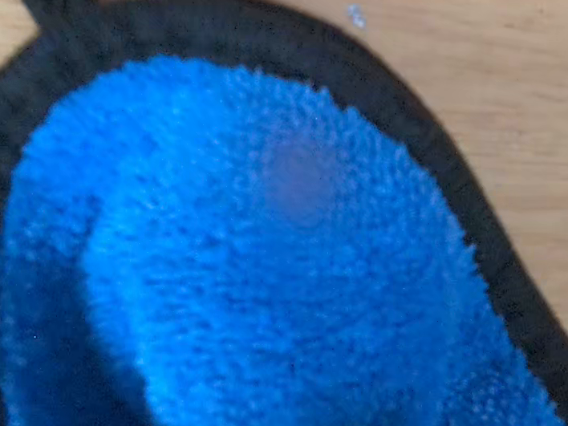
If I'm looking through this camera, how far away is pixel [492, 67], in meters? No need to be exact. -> 0.14 m
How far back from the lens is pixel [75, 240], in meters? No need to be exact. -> 0.07 m
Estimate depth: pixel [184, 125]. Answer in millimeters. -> 76 mm
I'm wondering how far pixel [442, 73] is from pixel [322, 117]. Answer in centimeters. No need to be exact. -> 7 cm
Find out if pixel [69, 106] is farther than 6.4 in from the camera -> Nope
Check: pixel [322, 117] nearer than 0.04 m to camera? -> Nope
